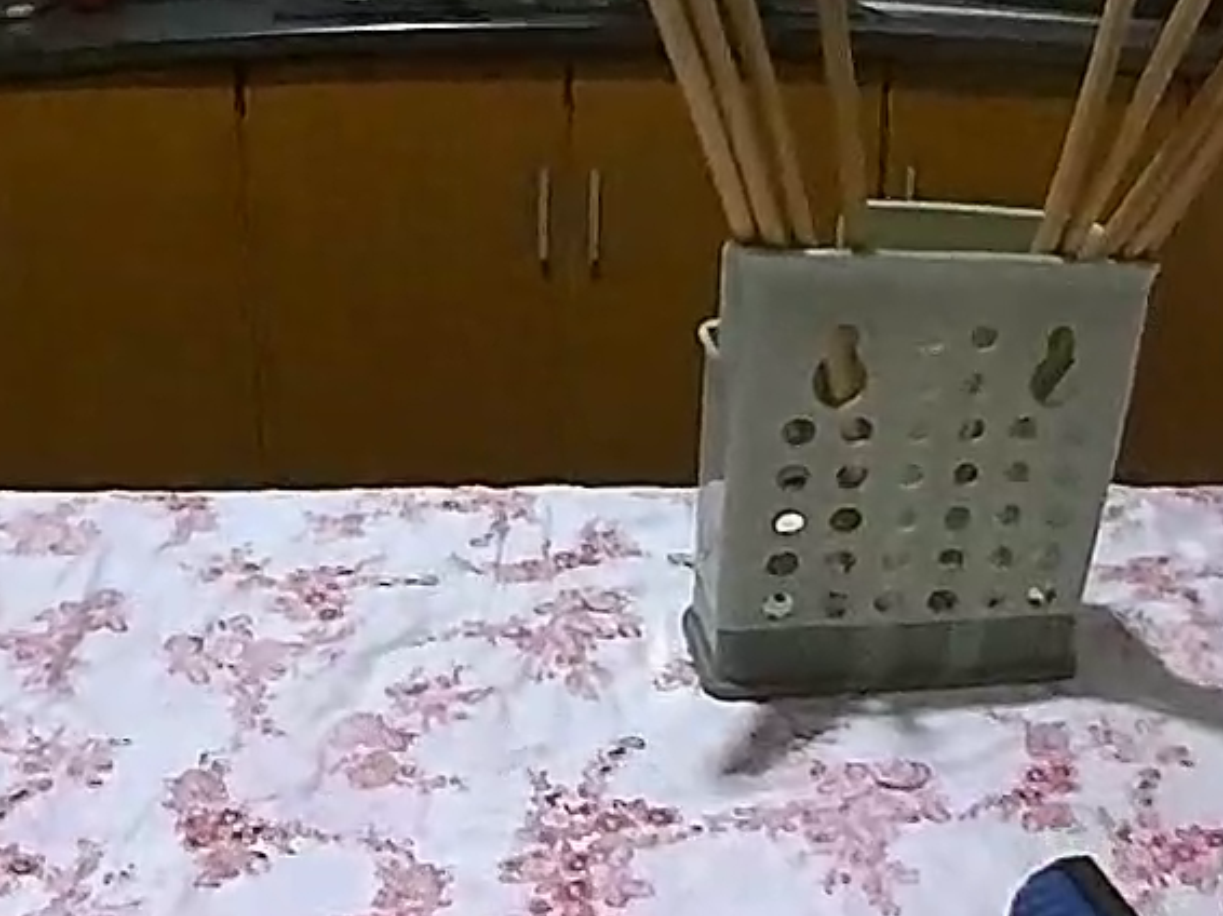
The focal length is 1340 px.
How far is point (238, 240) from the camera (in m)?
1.548
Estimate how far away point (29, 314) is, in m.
1.586
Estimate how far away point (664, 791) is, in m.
0.365
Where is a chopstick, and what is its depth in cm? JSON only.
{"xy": [1064, 182], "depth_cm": 34.8}
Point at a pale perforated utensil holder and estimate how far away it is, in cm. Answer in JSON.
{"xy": [908, 415], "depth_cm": 37.2}
